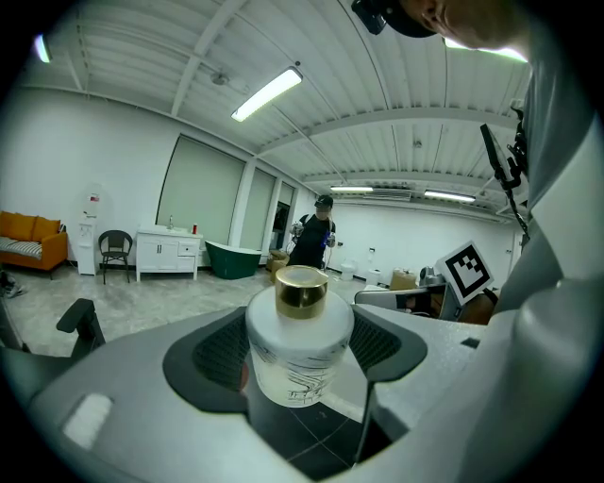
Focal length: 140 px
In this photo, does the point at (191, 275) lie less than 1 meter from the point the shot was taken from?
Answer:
No.
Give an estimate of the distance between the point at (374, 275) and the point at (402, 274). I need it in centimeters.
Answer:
79 centimeters.
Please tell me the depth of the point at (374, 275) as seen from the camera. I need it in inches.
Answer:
149 inches.
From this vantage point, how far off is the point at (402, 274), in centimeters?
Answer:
327 centimeters.
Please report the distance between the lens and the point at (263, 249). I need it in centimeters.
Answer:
404 centimeters.
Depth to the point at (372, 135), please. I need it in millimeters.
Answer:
1904 millimeters.
